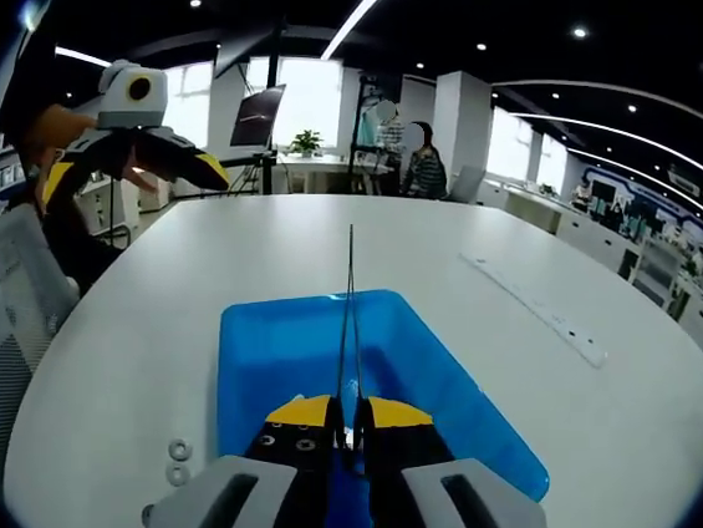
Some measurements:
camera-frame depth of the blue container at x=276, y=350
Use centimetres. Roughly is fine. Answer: It's 17 centimetres away.
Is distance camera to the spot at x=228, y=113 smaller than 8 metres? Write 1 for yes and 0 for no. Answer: 1
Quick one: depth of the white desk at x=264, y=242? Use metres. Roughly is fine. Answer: About 0.40 metres from the camera.
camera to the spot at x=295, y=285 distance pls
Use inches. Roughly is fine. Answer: 11 inches, roughly.
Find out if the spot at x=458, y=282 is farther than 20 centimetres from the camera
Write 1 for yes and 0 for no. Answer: 1
